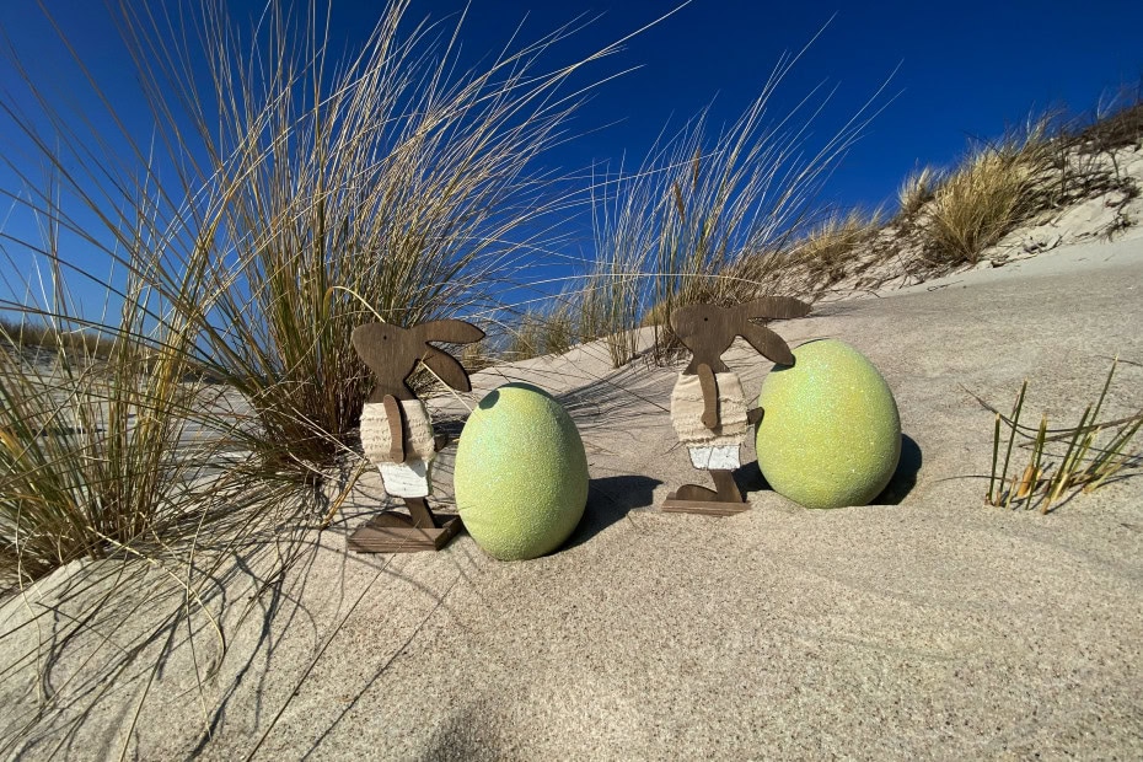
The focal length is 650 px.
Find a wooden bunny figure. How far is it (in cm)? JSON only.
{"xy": [406, 430], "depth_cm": 45.7}
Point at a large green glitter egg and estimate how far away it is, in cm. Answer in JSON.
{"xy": [520, 473], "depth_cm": 42.1}
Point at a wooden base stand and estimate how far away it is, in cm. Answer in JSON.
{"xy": [404, 531], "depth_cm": 47.1}
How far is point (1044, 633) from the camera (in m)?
0.305
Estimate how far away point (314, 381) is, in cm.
58.0
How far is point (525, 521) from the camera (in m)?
0.421
